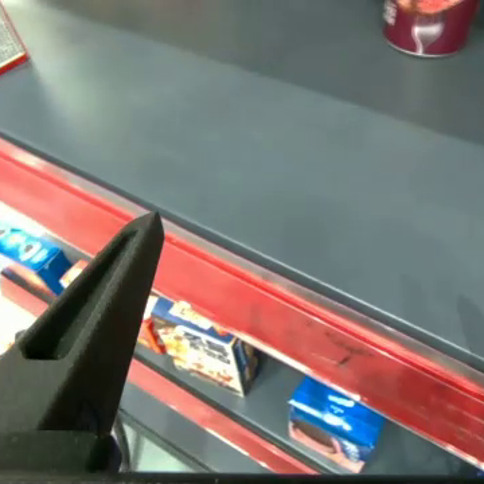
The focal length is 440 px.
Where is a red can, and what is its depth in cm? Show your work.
Location: (426, 28)
Edge pixels: (385, 28), (469, 28)
Apparent span = 469 - 385 = 84 px
Actual span ~ 6.1 cm
Distance from the camera = focal length * actual span / apparent span = 440 * 6.1 / 84 = 32.0 cm
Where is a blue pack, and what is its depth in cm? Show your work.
Location: (336, 425)
Edge pixels: (290, 401), (374, 447)
Apparent span = sqrt((374 - 290)**2 + (447 - 401)**2) = 96 px
Actual span ~ 9.2 cm
Distance from the camera = focal length * actual span / apparent span = 440 * 9.2 / 96 = 42.2 cm
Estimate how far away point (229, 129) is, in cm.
26.6
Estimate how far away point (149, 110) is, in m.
0.278
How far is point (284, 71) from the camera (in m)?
0.304
